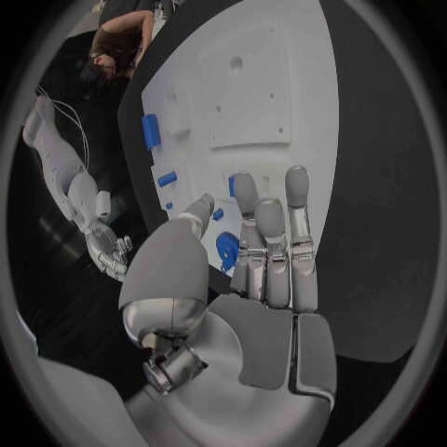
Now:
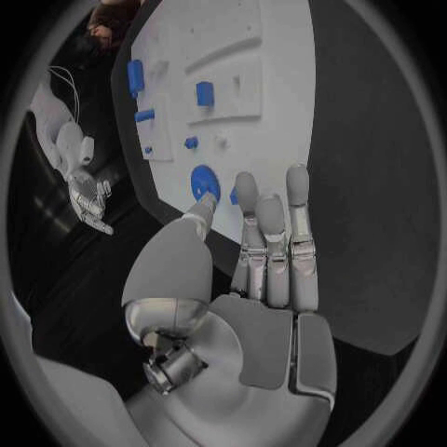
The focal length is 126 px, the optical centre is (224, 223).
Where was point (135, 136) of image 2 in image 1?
[149, 181]
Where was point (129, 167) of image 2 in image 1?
[141, 204]
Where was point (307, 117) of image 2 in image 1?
[321, 215]
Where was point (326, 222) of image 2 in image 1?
[328, 280]
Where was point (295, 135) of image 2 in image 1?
[310, 227]
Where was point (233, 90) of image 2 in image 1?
[262, 185]
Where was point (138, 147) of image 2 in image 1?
[152, 192]
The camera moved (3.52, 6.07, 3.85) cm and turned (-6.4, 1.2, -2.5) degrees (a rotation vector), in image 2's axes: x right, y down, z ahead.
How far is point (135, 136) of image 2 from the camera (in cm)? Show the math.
Match in image 1: (149, 181)
Lens distortion: too large to triangulate
Estimated depth ~ 30.3 cm
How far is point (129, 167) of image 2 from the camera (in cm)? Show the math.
Match in image 1: (141, 204)
Lens distortion: too large to triangulate
Estimated depth ~ 46.0 cm
